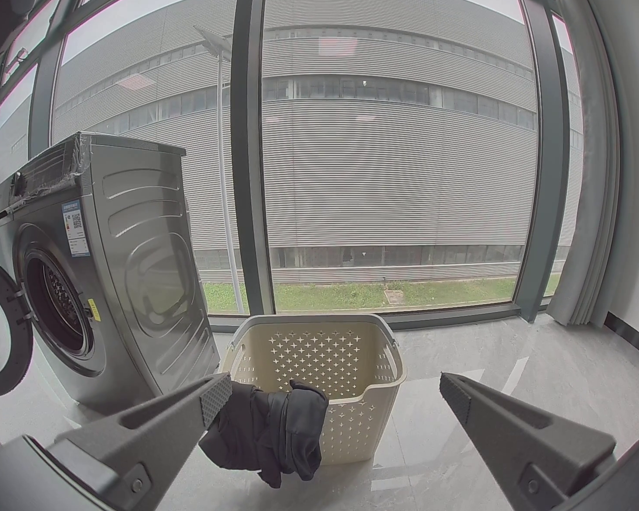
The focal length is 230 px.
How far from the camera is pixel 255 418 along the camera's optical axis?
1.159ft

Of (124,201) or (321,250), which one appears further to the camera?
(321,250)

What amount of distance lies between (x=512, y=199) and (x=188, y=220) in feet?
4.864

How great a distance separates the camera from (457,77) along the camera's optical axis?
2.484 ft

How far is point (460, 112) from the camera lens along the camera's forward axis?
0.817 m

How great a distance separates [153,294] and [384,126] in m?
1.015

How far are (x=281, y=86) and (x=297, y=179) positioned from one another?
1.324 feet

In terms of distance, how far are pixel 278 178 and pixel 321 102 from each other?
366 millimetres

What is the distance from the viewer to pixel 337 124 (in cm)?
85.6

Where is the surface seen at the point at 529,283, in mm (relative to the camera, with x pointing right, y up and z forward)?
(1203, -155, 988)

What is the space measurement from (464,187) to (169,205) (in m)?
1.191

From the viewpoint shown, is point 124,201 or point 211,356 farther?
point 211,356

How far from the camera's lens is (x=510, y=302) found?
43.60 inches

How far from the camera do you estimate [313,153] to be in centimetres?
89.3

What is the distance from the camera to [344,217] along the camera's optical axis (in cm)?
97.7

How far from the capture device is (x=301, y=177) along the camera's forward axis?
927 mm

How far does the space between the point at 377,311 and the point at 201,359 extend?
83.2 cm

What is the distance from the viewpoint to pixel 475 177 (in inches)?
35.82

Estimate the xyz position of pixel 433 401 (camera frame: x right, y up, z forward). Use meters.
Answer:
(0.394, -0.510, 0.642)

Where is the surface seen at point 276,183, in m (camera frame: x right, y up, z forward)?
(-0.185, 0.309, 0.936)

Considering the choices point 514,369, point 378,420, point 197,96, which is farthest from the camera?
point 197,96

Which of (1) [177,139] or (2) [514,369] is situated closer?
(2) [514,369]

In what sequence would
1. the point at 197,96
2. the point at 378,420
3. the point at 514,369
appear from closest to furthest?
the point at 378,420 → the point at 514,369 → the point at 197,96
